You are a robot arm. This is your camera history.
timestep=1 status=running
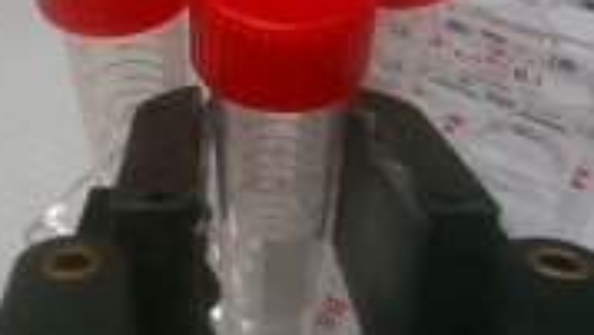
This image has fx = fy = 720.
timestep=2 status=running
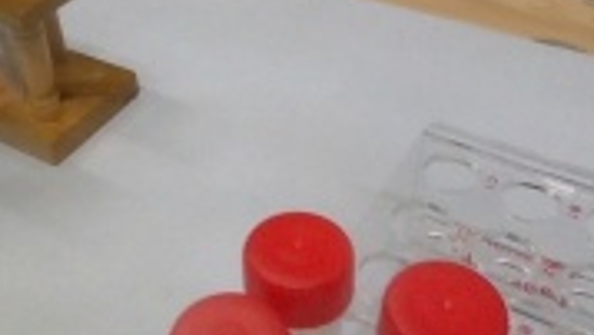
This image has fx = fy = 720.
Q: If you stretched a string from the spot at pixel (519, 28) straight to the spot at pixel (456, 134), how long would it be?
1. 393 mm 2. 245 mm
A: 2. 245 mm
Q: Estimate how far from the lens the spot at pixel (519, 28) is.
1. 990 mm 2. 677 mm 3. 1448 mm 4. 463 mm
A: 4. 463 mm
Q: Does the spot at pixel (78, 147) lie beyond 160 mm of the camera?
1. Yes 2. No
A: 1. Yes
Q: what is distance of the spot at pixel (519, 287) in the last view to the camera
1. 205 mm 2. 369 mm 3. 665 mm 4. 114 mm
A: 1. 205 mm
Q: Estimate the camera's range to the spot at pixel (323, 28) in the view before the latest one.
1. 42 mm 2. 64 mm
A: 2. 64 mm
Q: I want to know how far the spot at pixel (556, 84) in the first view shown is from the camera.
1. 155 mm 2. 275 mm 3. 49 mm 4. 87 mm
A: 1. 155 mm
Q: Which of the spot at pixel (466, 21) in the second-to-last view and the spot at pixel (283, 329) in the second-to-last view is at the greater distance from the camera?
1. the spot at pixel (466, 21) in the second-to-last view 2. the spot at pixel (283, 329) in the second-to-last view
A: 1. the spot at pixel (466, 21) in the second-to-last view
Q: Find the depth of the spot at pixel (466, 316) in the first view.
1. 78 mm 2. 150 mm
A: 1. 78 mm
